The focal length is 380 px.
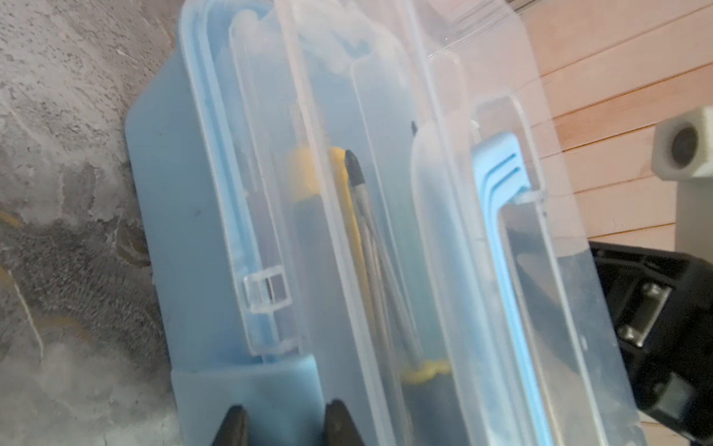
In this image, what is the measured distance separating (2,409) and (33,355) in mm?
16

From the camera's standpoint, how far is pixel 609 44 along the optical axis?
67.2 centimetres

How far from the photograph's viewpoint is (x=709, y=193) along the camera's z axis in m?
0.221

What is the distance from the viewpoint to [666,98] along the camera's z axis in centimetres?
63.9

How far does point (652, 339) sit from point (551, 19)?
66.6cm

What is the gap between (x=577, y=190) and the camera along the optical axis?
699 millimetres

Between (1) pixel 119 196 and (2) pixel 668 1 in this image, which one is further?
(2) pixel 668 1

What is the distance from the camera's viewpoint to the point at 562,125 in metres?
0.709

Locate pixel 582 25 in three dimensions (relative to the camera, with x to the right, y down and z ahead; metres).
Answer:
(0.357, -0.302, 0.690)

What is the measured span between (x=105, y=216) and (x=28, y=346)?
5.0 cm

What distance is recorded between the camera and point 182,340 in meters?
0.139

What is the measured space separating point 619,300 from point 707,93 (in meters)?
0.572

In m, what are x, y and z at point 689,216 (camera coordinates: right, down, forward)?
(0.166, -0.004, 0.230)

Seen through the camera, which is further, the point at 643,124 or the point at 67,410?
the point at 643,124

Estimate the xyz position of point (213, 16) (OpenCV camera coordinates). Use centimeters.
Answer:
(-4.3, -5.8, 10.7)

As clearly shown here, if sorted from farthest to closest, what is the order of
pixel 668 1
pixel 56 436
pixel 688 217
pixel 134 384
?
1. pixel 668 1
2. pixel 688 217
3. pixel 134 384
4. pixel 56 436

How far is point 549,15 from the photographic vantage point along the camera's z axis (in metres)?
0.714

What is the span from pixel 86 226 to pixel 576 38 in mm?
778

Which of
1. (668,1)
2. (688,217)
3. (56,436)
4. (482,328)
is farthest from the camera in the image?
(668,1)

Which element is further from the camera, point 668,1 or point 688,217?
point 668,1

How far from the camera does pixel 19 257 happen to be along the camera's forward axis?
11.5 cm

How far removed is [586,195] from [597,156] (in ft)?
0.193

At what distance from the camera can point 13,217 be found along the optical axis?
0.378 ft
